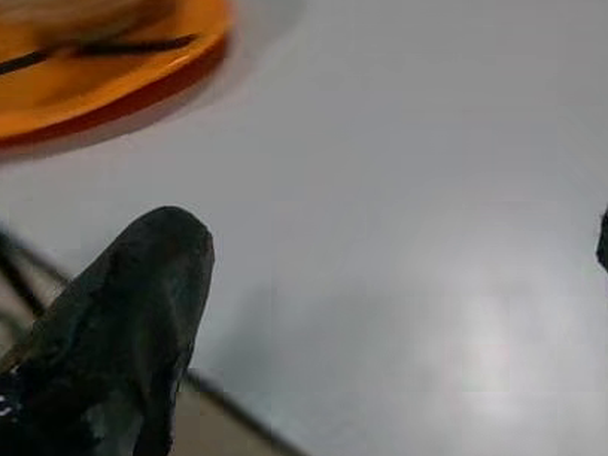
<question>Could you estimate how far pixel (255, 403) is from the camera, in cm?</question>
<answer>19.3 centimetres</answer>
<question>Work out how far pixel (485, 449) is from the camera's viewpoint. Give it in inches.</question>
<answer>6.7 inches</answer>
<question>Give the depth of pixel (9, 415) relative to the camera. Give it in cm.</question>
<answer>6.5 centimetres</answer>
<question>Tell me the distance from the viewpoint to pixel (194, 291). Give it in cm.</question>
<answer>9.6 centimetres</answer>
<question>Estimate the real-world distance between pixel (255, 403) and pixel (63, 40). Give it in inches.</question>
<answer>10.9 inches</answer>
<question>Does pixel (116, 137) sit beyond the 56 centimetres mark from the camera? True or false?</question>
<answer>false</answer>
